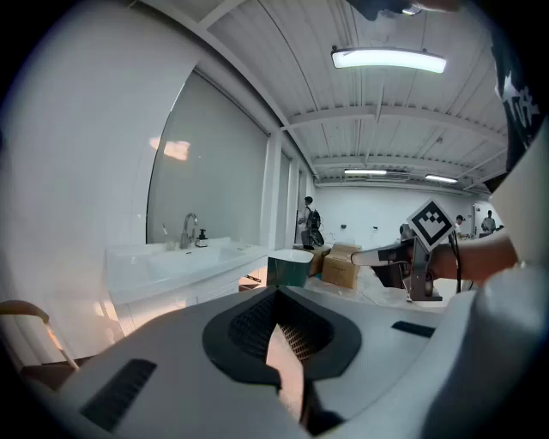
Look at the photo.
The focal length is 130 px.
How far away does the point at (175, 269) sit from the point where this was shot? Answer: Looks like 0.68 m.
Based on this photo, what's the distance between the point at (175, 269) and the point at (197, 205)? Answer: Best guess: 0.63 m.
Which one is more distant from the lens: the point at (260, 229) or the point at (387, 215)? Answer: The point at (387, 215) lies farther out.
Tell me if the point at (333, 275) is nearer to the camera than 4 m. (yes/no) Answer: yes
